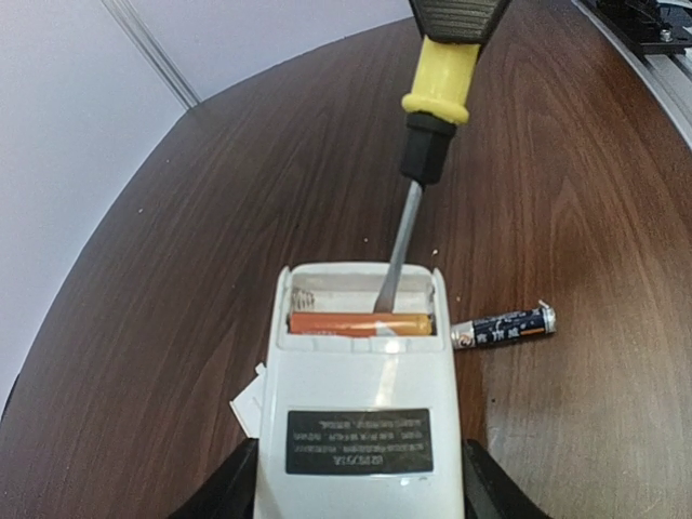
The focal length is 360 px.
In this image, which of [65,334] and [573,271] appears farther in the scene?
[65,334]

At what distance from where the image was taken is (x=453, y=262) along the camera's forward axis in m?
0.169

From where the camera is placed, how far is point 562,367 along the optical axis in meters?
0.119

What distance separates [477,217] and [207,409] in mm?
177

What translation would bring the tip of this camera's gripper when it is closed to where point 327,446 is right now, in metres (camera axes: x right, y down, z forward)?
(-0.008, -0.009, -0.010)

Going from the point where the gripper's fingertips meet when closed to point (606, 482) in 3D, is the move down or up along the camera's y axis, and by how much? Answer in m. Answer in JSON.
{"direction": "down", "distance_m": 0.019}

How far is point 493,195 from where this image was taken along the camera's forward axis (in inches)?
7.16

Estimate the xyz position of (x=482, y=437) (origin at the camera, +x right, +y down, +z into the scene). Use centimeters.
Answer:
(4.7, 6.1, 11.8)

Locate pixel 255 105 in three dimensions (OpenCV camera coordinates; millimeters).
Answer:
(-134, -223, 446)

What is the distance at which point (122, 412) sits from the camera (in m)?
0.207

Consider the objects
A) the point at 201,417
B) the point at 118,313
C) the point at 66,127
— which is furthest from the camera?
the point at 66,127

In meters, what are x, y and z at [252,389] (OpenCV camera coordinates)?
(-0.051, 0.060, 0.171)

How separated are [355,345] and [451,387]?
2.9 centimetres

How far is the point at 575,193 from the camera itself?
0.522 feet

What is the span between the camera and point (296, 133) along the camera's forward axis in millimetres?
327

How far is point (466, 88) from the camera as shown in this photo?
0.087 meters

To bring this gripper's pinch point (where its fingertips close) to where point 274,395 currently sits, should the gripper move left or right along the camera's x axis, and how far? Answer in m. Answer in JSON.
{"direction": "left", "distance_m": 0.023}

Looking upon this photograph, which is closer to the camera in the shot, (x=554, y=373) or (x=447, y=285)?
(x=554, y=373)

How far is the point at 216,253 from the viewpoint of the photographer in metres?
0.263

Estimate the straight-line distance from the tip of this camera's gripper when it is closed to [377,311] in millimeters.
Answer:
46

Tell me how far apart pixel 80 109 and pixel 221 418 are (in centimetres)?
62.4

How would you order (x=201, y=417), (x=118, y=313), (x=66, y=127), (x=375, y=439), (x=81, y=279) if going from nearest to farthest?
(x=375, y=439)
(x=201, y=417)
(x=118, y=313)
(x=81, y=279)
(x=66, y=127)

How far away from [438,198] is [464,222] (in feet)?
0.083

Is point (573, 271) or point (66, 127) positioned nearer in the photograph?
point (573, 271)

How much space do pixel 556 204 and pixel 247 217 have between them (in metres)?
0.217

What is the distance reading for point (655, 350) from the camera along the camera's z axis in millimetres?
103

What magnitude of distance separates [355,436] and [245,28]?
68.7 centimetres
